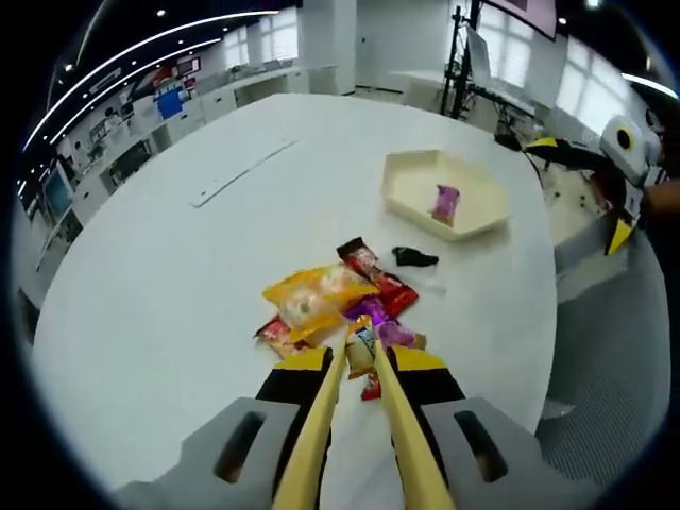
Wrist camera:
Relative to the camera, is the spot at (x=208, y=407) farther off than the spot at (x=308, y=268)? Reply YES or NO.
NO
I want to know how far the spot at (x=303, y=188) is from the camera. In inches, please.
13.6
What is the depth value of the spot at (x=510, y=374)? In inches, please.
6.5
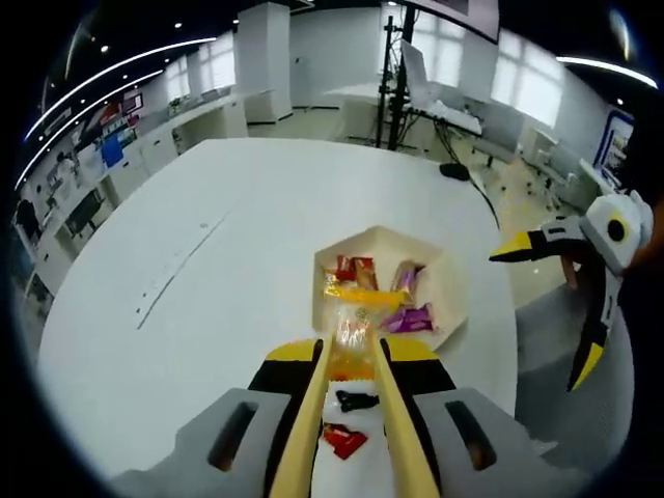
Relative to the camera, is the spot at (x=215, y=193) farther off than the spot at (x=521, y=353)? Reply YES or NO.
YES
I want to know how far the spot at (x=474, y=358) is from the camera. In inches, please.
9.0
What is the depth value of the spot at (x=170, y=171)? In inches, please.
24.0
